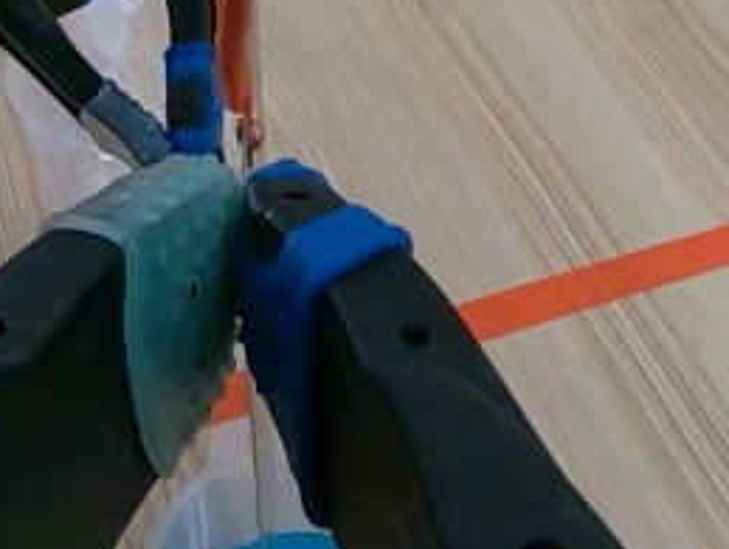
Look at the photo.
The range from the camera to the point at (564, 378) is 0.46m.
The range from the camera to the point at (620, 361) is 0.46m.
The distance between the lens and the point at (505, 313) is 0.47m.
